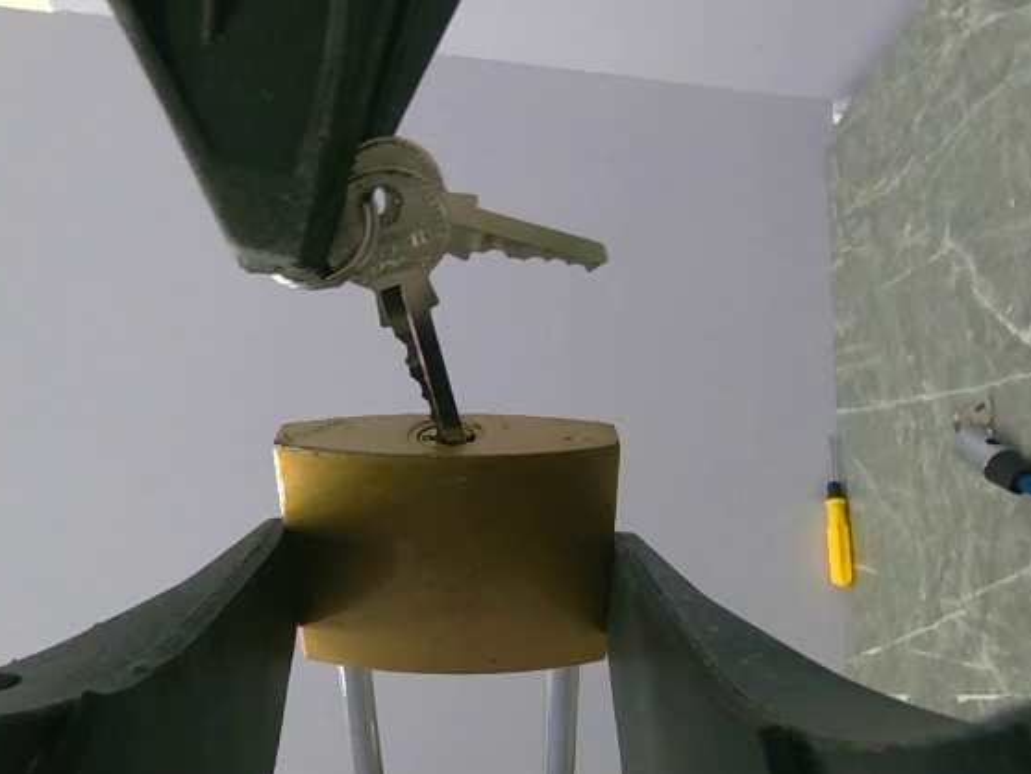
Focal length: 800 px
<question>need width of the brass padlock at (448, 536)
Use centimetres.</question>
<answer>5.3 centimeters.</answer>
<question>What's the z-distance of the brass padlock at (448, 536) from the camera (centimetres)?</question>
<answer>12.7 centimeters.</answer>
